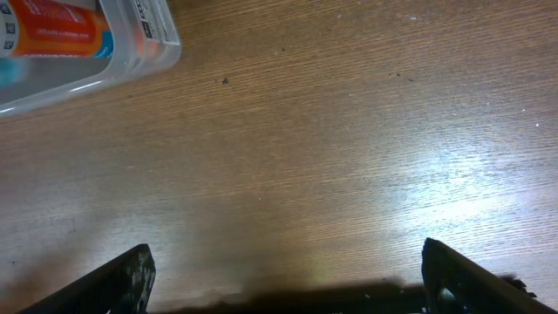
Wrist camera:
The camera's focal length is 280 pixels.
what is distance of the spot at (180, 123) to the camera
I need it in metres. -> 0.257m from the camera.
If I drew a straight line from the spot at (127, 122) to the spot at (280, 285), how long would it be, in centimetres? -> Estimated: 22.6cm.
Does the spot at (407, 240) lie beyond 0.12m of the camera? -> Yes.
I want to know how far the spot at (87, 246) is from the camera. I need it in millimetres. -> 311mm from the camera.
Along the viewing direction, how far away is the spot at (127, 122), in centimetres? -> Roughly 26.2cm.
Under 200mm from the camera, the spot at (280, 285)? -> No.
